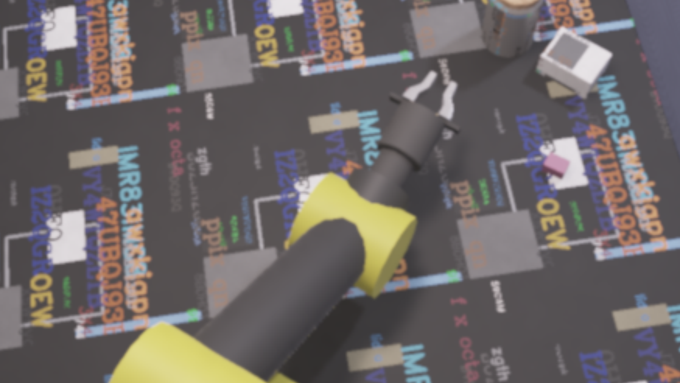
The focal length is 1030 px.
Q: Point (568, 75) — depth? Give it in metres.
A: 1.41 m
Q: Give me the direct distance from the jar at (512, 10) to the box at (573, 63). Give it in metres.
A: 0.12 m
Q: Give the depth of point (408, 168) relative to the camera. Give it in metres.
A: 1.24 m
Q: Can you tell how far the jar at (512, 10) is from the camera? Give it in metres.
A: 1.36 m
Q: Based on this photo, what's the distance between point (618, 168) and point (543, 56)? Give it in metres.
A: 0.18 m
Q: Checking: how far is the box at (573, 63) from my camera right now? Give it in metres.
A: 1.41 m
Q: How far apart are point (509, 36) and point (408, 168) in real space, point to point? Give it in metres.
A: 0.29 m
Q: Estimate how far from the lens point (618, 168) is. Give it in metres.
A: 1.39 m
